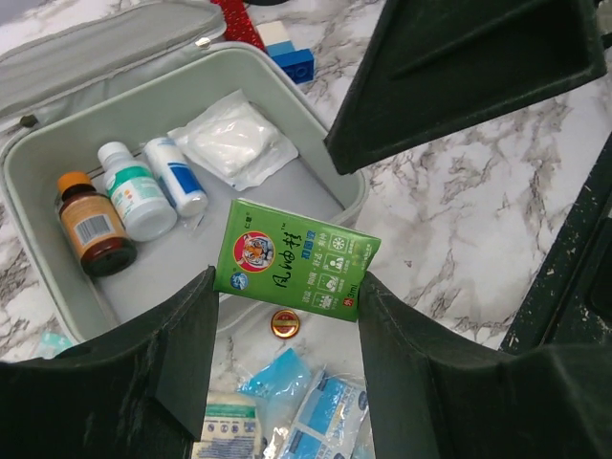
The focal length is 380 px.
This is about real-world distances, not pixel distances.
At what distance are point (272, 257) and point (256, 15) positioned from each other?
486 mm

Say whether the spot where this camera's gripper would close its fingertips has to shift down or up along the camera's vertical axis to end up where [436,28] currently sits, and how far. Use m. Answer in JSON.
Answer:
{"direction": "up", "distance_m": 0.079}

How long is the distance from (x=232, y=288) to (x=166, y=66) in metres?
0.30

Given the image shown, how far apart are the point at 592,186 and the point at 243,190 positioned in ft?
1.26

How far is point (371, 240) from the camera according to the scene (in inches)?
5.36

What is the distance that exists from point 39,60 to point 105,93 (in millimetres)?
81

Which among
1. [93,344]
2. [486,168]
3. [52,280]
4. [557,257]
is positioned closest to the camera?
[93,344]

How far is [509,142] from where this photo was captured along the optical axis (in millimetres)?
434

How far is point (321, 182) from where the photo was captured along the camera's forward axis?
0.39 m

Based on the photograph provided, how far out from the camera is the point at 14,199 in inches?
11.43

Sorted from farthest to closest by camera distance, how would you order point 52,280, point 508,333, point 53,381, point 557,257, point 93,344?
point 557,257 > point 508,333 > point 52,280 > point 93,344 > point 53,381

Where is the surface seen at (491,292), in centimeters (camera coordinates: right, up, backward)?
(17.7, -5.6, -35.8)

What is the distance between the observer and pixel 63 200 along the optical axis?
0.34 m

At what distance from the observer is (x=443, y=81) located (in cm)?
11.5

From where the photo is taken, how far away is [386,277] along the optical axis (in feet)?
1.18

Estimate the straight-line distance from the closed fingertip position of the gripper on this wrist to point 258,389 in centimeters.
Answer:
19.7

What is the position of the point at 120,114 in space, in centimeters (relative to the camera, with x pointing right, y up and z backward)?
(-17.7, 11.3, -35.0)

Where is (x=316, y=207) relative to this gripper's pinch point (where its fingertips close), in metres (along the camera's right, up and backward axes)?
(0.014, 0.045, -0.229)

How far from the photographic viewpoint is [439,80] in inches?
4.52

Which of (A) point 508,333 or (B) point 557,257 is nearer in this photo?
(A) point 508,333

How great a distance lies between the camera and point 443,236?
38.0cm

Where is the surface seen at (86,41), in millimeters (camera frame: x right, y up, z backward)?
(-226, 196, -378)

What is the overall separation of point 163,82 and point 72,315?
8.78 inches

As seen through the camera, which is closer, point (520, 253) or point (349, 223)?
point (349, 223)

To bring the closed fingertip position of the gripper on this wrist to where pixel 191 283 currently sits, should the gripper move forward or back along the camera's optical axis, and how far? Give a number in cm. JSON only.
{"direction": "back", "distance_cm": 2.5}

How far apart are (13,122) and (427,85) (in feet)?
1.13

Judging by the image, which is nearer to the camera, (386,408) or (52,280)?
(386,408)
